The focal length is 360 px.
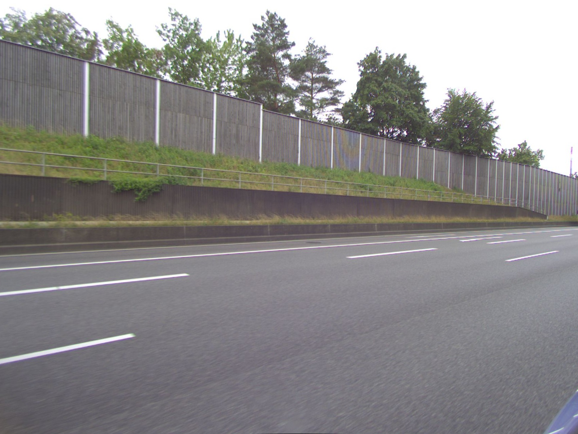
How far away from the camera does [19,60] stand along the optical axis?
199cm

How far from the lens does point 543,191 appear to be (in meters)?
58.6

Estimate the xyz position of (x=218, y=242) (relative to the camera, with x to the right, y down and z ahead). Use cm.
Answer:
(-366, 127, 1866)

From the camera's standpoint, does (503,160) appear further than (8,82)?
Yes

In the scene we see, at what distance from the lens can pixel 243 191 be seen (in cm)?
2109

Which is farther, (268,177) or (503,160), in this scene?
(503,160)

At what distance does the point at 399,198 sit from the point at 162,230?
67.9ft

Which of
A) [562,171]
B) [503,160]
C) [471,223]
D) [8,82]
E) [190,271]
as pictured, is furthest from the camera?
[562,171]

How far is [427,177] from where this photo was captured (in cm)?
4006

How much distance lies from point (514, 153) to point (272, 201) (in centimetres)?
5435

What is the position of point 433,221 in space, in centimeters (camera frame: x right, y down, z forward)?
(1300, 43, 3193)

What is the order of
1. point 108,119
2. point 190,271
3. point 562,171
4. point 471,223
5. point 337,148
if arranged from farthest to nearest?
point 562,171
point 471,223
point 337,148
point 190,271
point 108,119

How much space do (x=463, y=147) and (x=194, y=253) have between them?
1683 inches

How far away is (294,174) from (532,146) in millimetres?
67154

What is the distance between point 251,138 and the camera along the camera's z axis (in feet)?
91.1

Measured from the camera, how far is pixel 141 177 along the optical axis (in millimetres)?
18121

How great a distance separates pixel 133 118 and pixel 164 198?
16742mm

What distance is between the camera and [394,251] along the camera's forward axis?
571 inches

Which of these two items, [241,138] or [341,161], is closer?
[241,138]

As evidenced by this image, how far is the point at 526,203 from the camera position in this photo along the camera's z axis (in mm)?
54539

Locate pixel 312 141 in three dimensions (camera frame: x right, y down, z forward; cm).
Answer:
(206, -640, 3164)

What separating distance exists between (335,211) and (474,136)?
30.2 meters

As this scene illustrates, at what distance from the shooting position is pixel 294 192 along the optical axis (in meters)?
23.5
